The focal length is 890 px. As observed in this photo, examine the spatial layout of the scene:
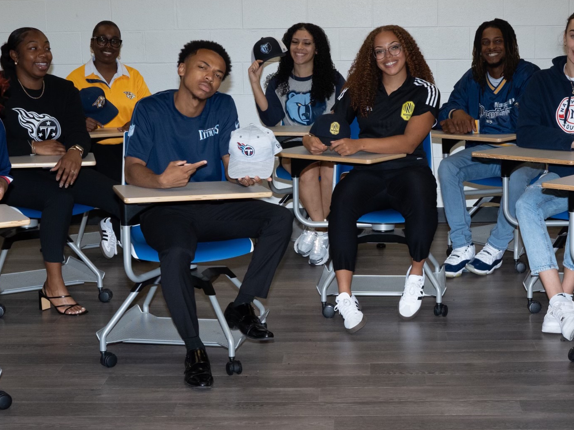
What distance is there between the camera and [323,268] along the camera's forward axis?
16.1 feet

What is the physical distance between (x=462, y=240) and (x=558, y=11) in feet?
7.05

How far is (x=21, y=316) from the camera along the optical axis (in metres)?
4.17

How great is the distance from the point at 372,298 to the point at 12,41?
2.21 metres

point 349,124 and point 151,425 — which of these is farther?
point 349,124

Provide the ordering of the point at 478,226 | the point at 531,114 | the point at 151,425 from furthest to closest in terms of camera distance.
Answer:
1. the point at 478,226
2. the point at 531,114
3. the point at 151,425

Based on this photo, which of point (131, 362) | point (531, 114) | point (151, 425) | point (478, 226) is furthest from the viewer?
point (478, 226)

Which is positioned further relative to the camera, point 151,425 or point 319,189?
point 319,189

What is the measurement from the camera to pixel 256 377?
3306 millimetres

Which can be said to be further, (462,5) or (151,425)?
(462,5)

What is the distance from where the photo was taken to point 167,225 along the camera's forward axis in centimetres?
336

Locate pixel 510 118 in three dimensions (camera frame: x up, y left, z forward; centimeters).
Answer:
(54, -125, 489)

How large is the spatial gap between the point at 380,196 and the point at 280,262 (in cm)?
104

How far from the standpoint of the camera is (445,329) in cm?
380

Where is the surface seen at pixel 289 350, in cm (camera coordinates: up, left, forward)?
(-54, -1, 359)

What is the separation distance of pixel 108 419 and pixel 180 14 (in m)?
3.77

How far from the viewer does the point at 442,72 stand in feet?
19.8

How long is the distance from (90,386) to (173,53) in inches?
133

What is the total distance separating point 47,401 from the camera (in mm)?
3132

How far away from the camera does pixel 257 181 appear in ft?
11.1

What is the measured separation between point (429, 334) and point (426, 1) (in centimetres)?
297

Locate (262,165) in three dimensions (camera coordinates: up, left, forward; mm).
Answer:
(188, 93, 3404)

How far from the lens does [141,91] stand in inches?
220
